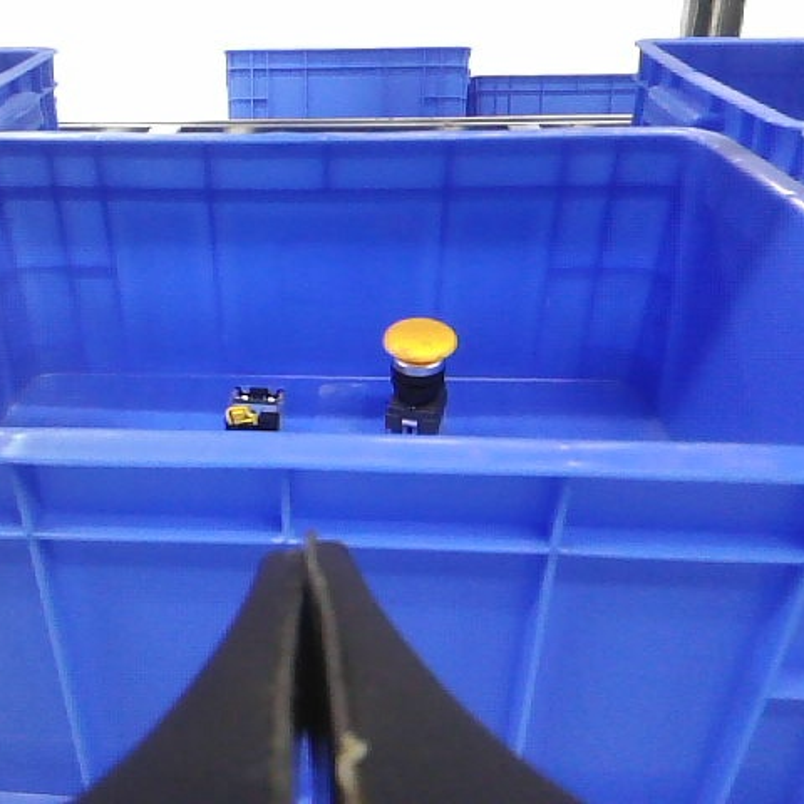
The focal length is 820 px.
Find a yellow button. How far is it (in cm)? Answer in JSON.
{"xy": [419, 342], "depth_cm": 43.4}
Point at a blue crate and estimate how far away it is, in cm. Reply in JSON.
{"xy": [392, 82], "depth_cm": 147.6}
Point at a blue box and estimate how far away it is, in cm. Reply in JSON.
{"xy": [493, 92], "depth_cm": 178.1}
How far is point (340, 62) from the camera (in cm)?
147.3
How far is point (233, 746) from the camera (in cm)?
6.9
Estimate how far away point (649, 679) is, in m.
0.237
